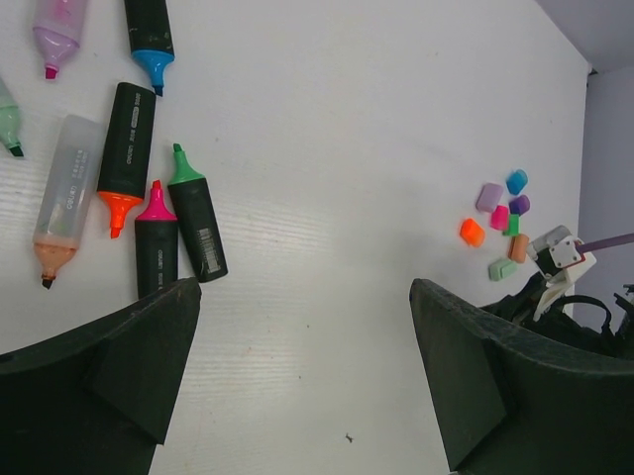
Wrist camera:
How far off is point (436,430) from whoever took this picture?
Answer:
0.459 m
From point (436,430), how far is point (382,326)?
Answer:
0.166 m
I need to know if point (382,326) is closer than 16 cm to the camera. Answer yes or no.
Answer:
No
